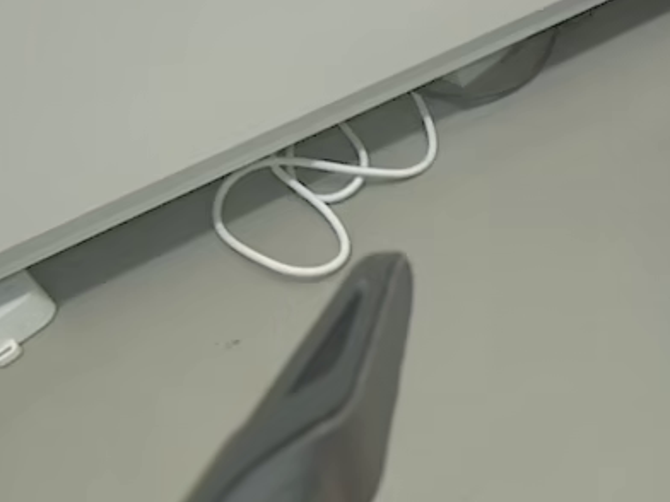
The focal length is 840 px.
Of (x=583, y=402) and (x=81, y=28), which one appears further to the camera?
(x=81, y=28)

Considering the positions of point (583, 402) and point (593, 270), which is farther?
point (593, 270)

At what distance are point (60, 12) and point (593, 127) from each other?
0.399 meters

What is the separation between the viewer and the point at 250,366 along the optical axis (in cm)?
63.9

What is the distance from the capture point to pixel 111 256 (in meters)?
0.763

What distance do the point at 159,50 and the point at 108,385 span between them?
24.1 centimetres

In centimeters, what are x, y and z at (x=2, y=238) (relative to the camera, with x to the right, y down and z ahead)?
(-22.1, -1.0, 66.9)

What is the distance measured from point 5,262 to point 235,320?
0.160 meters

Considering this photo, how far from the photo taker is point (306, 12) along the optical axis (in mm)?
630

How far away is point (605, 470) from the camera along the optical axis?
0.494 meters

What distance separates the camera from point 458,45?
2.254 feet

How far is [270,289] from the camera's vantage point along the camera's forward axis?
2.243 ft

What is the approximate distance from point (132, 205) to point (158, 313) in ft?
0.275

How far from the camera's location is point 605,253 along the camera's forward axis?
601 millimetres

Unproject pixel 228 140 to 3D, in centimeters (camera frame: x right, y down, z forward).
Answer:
(-7.5, -8.3, 67.8)

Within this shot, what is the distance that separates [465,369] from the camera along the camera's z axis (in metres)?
0.578

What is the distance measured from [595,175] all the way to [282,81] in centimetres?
25.2

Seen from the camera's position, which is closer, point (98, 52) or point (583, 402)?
point (583, 402)

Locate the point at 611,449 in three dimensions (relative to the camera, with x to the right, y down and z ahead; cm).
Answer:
(16.8, 12.6, 50.2)

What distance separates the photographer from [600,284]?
586 millimetres

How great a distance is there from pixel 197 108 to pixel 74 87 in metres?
0.079
